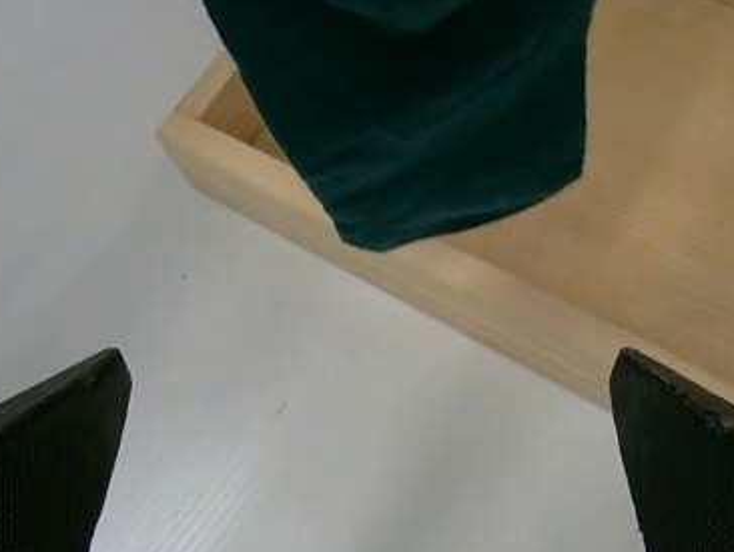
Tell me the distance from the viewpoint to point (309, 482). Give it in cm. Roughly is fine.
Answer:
About 33 cm
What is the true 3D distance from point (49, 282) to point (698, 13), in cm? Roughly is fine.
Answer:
About 36 cm
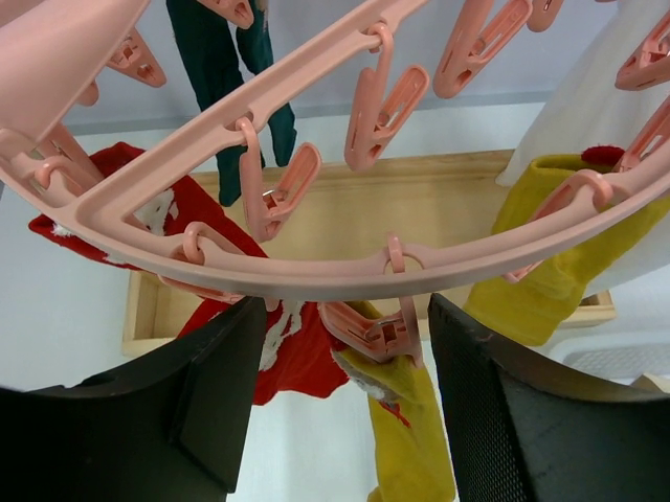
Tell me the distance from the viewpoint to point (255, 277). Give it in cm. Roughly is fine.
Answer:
About 11 cm
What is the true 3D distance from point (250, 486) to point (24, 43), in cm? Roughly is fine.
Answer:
About 46 cm
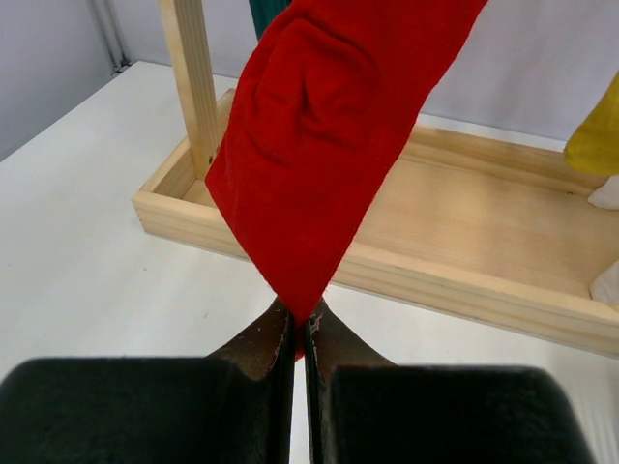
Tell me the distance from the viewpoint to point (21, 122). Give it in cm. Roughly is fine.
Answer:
About 56 cm
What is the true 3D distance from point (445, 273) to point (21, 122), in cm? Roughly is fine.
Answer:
About 63 cm
